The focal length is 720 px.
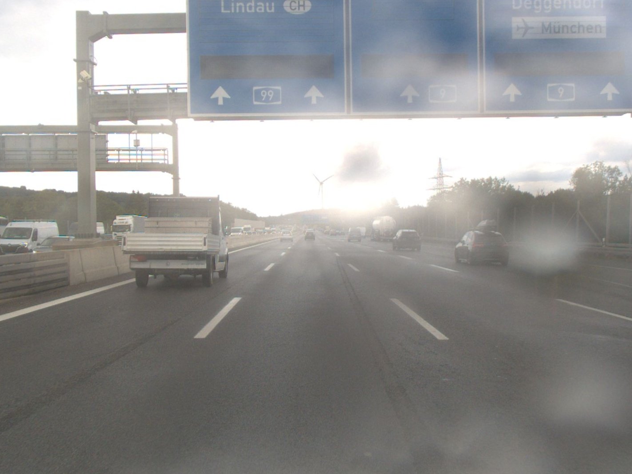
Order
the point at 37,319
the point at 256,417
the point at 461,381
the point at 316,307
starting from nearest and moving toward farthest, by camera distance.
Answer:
1. the point at 256,417
2. the point at 461,381
3. the point at 37,319
4. the point at 316,307

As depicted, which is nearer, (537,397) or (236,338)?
(537,397)

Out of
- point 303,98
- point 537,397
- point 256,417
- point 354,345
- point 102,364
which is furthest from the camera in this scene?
point 303,98

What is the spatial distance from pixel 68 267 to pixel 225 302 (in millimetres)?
5769

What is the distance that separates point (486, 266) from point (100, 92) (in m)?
17.5

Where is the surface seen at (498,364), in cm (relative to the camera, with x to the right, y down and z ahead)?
(212, 141, 833)

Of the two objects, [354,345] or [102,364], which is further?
[354,345]

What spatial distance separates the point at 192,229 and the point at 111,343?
8.45 m

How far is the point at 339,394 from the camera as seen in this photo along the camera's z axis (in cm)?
679

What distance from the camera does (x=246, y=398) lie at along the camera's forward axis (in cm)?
666

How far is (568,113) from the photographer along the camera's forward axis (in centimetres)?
2720

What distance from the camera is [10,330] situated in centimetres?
1114

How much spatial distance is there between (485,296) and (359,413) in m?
11.4

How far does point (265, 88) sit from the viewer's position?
2684cm

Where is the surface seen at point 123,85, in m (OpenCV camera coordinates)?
(-7.03, -5.30, 26.25)

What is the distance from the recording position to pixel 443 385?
7289 millimetres

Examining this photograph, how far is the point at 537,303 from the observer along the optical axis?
15.5m

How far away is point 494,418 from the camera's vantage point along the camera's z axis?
5.95 metres

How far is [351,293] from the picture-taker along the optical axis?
17724 millimetres

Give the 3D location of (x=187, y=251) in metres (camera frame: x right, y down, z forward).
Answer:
(-2.86, 0.30, 16.01)

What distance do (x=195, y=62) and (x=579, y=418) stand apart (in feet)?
76.3

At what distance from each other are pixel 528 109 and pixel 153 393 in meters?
23.2

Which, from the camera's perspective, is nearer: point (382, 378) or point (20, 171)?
point (382, 378)
